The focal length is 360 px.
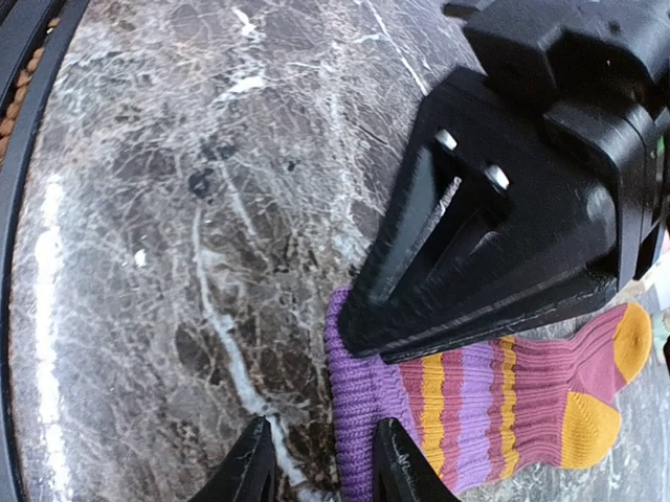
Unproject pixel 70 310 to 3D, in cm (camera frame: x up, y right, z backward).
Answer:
(-1.6, -7.2, -8.3)

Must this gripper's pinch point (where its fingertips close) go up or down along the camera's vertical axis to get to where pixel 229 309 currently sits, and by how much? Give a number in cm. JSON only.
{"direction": "up", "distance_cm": 3.4}

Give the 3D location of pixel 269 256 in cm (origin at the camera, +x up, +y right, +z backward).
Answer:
(-0.2, -1.9, -11.9)

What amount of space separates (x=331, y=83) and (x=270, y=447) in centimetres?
16.3

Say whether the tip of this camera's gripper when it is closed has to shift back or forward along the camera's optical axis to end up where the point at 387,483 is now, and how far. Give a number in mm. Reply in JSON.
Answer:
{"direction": "back", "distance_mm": 18}

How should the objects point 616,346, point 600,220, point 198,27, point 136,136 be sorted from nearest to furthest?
point 600,220
point 136,136
point 198,27
point 616,346

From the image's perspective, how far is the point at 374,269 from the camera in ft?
0.33

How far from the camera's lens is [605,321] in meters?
0.21

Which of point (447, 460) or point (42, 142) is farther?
point (447, 460)

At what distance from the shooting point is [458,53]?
274 mm

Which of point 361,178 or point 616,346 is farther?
point 616,346

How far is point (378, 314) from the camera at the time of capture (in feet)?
0.32

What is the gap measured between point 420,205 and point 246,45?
0.398ft

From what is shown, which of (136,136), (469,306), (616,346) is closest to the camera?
(469,306)

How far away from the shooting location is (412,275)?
4.20 inches

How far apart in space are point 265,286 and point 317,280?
0.02 m

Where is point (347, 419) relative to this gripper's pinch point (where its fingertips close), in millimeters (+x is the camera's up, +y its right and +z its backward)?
(0, 6, -8)

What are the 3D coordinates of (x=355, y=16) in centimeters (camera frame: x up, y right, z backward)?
(16.5, 2.1, -21.3)

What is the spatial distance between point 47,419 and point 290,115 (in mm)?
144

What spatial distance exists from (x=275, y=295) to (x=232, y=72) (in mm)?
100

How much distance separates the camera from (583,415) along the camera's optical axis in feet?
0.49

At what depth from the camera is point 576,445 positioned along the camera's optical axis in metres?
0.14

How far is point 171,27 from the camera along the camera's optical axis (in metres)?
0.14

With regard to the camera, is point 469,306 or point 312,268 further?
point 312,268

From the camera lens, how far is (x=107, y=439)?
0.07 metres

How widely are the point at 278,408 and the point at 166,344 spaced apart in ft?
0.13

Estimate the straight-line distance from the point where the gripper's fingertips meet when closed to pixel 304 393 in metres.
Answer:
0.02
